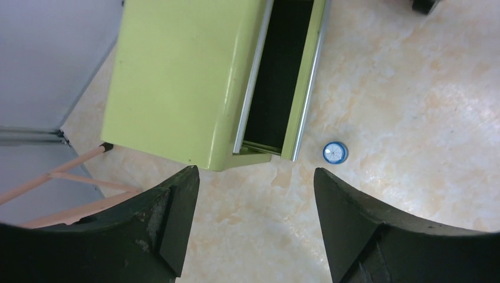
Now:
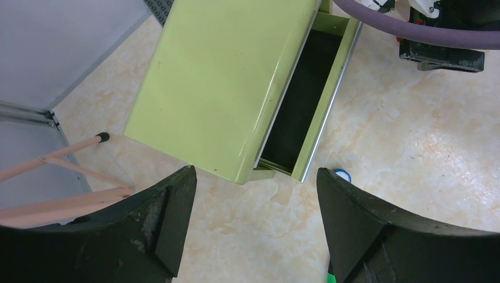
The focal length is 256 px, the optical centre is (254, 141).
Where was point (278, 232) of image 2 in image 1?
[283, 216]
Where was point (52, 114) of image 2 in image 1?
[62, 132]
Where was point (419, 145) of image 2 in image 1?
[420, 103]
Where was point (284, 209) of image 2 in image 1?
[286, 192]
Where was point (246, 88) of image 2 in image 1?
[207, 71]
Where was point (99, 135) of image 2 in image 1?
[102, 145]
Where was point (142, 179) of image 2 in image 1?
[148, 181]
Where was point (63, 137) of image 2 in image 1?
[75, 152]
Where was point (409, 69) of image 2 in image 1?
[399, 22]
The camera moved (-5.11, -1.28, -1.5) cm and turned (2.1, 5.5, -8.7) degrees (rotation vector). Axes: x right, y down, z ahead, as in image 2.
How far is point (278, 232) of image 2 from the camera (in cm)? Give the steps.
Match in image 1: (283, 216)
Lens distortion: small
Without the rotation = (283, 216) rotated by (-2.1, -5.5, 8.7) degrees = (246, 228)
Parallax in x = 246 - 278 = -32 px
Pixels from centre = 246 - 254 = -8 px
Depth = (focal length * move right - pixels from centre * move ahead) / parallax = (256 * (-5.11) - (-8) * (-1.5)) / (-32) = (-1308.16 - 12) / (-32) = -1320.16 / (-32) = 41.3 cm
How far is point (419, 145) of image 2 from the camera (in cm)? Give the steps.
Match in image 1: (420, 103)
Lens distortion: small
Without the rotation = (420, 103) rotated by (-2.1, -5.5, 8.7) degrees = (390, 137)
Parallax in x = 390 - 419 = -29 px
Pixels from centre = 390 - 254 = 136 px
Depth = (focal length * move right - pixels from centre * move ahead) / parallax = (256 * (-5.11) - 136 * (-1.5)) / (-29) = (-1308.16 - (-204)) / (-29) = -1104.16 / (-29) = 38.1 cm
